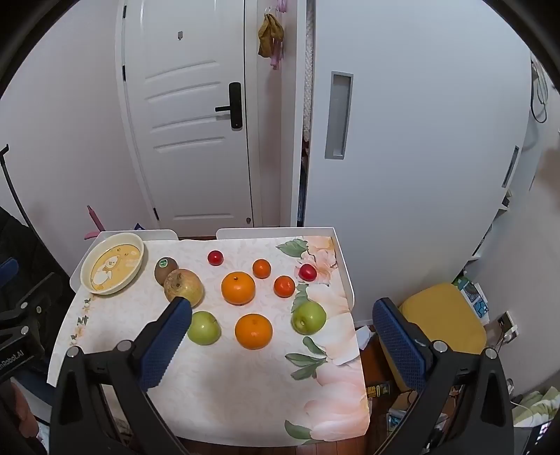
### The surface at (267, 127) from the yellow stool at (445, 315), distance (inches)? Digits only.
49.8

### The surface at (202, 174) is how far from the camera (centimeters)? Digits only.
125.8

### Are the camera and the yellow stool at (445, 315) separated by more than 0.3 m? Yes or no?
Yes

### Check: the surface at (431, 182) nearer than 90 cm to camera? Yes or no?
Yes

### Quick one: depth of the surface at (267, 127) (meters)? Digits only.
1.086

